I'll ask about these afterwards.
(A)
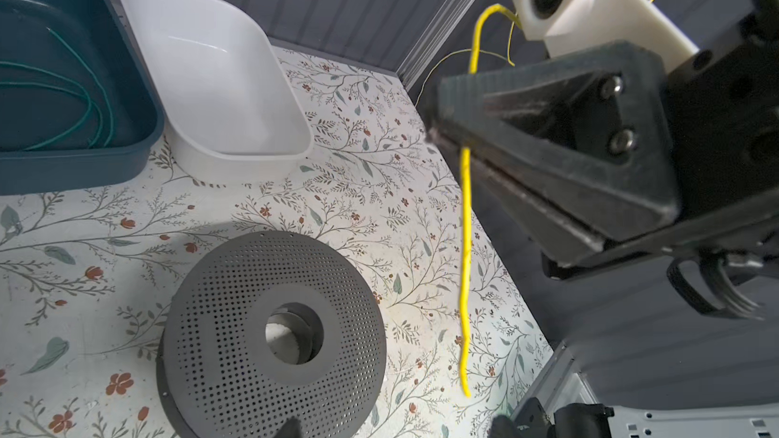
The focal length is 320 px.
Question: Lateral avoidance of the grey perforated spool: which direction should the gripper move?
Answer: right

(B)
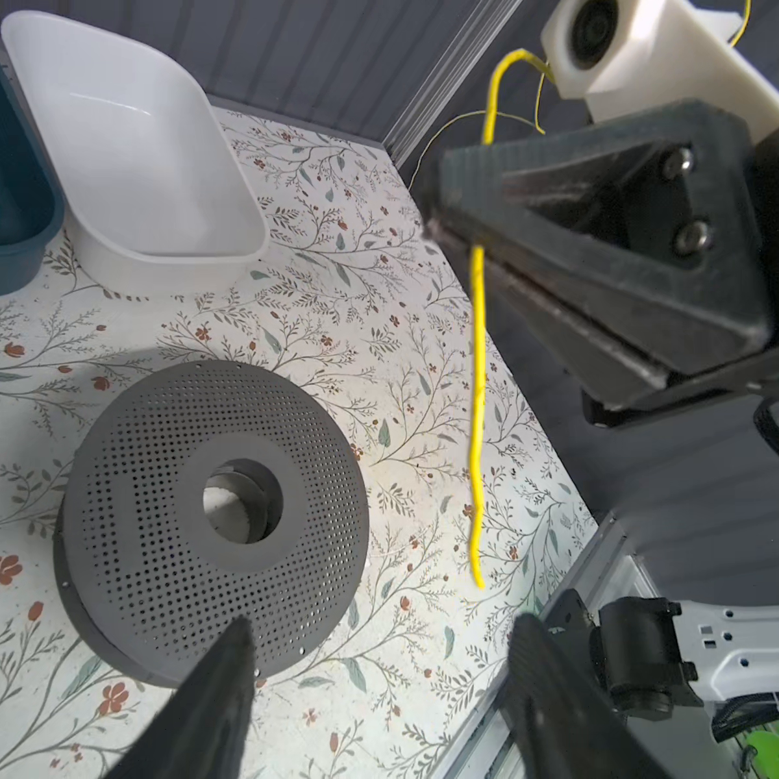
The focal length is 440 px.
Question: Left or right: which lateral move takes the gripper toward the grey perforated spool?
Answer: left

